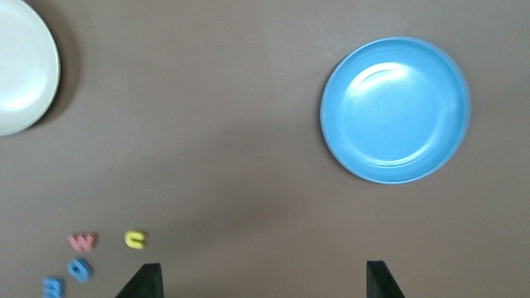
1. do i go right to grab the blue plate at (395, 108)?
yep
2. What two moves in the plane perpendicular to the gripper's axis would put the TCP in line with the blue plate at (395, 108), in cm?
16.3 cm right, then 6.7 cm up
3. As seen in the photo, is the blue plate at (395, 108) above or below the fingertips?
above
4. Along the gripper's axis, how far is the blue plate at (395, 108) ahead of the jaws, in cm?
roughly 32.7 cm
